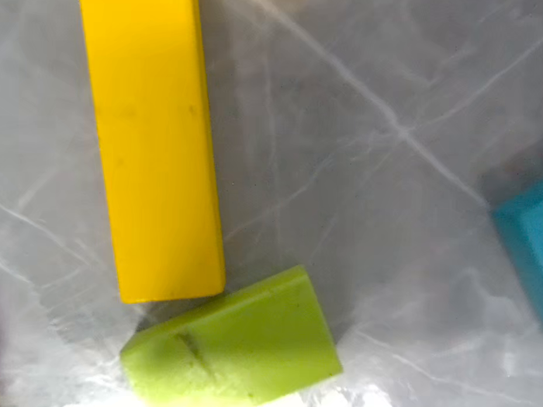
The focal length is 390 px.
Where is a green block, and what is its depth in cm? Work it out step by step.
Pixel: (245, 350)
Edges: (137, 393), (323, 318)
Size in the image = sqrt((323 - 137)^2 + (393 - 318)^2) = 201 px
Physical size ≈ 5.9 cm
Depth = focal length * physical size / size in the image = 390 * 5.9 / 201 = 11.4 cm
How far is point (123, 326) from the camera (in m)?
0.130
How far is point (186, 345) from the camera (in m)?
0.115
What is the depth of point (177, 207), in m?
0.109
